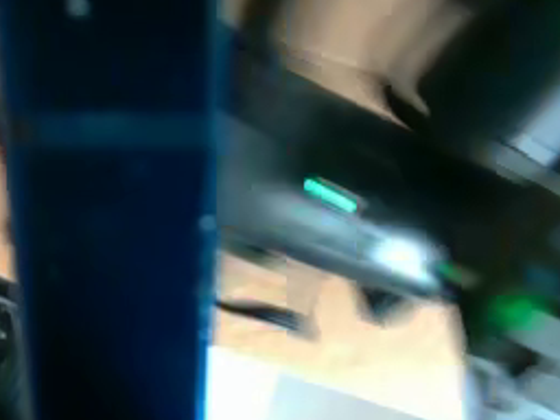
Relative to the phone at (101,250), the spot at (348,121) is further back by 18.3 centimetres.
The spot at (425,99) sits 24.7 centimetres from the camera.
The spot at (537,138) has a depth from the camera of 23.5 centimetres.
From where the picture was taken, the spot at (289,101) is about 22.0 centimetres away.
